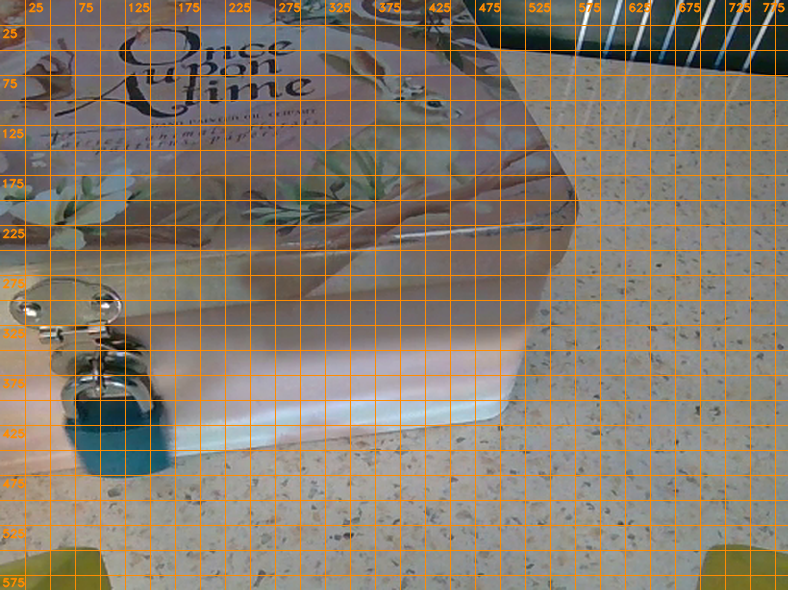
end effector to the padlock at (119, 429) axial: 6 centimeters
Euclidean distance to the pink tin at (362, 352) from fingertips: 8 centimeters
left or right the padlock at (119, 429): Left
